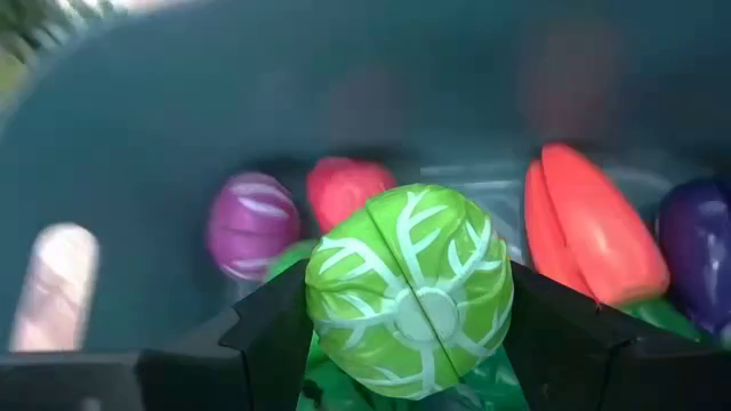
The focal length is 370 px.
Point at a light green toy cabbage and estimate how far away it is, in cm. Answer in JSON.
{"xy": [409, 279], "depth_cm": 7.8}
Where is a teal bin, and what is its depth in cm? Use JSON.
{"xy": [222, 87], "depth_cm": 14.5}
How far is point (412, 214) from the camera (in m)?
0.09
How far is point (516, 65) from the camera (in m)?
0.13
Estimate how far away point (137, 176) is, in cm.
15.9
